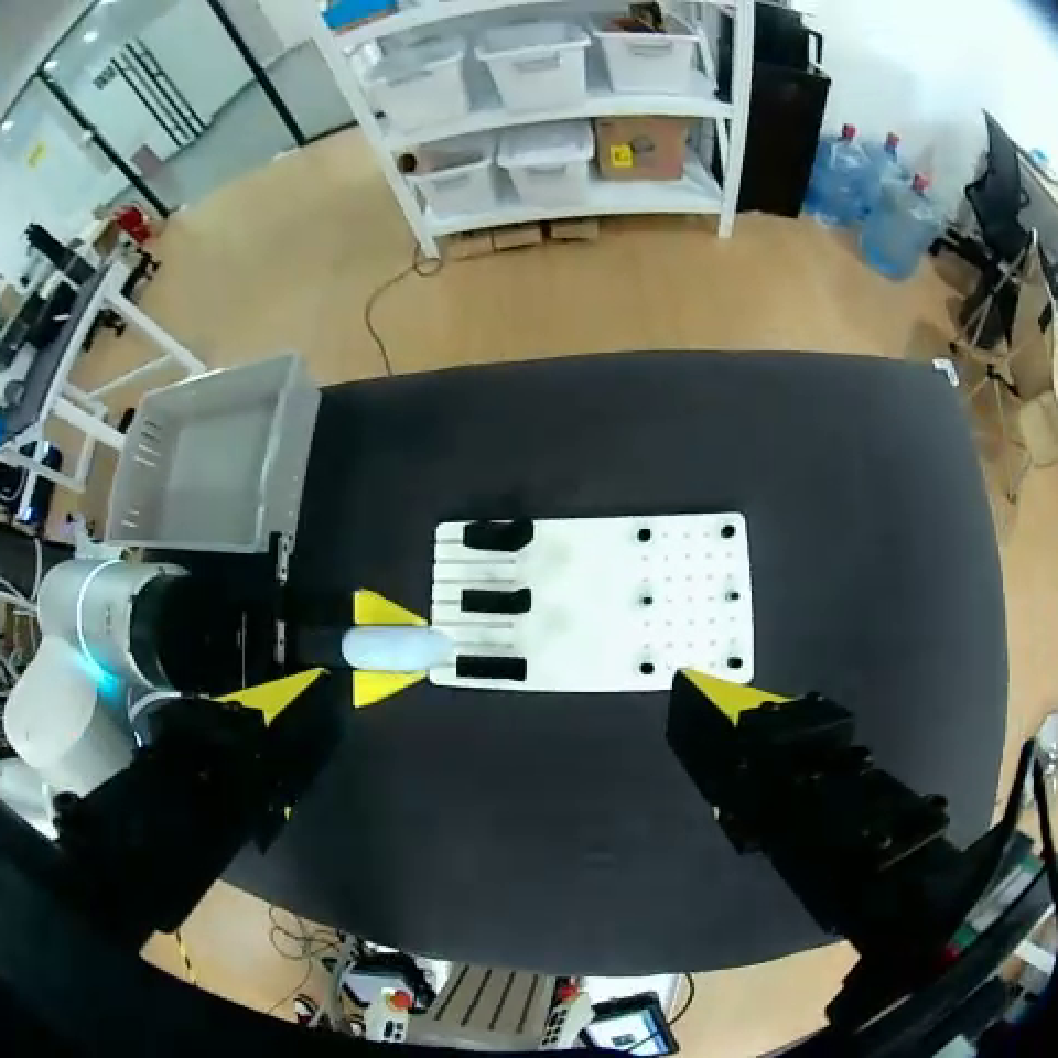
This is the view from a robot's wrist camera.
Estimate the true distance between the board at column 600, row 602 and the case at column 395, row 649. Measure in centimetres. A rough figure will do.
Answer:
approx. 23 cm
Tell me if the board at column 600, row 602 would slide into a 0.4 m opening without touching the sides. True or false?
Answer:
true
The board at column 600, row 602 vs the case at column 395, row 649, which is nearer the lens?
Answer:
the case
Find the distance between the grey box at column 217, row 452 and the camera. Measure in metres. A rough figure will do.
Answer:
approx. 0.57 m
